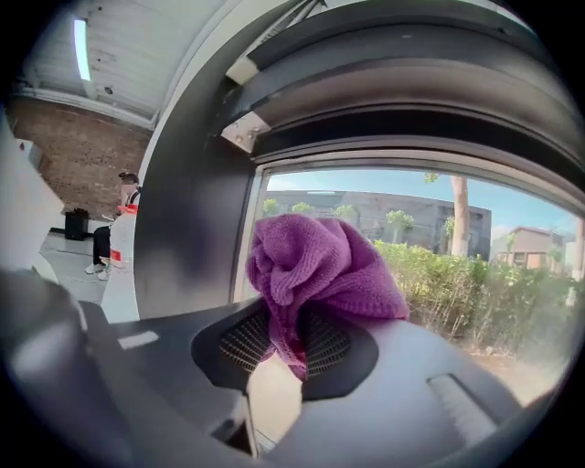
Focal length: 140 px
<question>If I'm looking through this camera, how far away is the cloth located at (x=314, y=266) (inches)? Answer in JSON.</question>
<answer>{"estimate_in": 2.9}</answer>
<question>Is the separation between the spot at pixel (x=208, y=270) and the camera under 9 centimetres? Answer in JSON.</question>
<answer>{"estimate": false}</answer>
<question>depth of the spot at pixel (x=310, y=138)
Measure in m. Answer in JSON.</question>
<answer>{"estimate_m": 0.125}</answer>
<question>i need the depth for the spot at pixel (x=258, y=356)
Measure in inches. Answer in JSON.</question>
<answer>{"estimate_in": 2.9}</answer>
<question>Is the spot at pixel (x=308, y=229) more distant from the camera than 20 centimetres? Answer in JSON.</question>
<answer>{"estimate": false}</answer>
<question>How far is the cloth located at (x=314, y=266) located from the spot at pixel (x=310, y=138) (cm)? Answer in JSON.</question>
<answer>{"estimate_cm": 12.5}</answer>
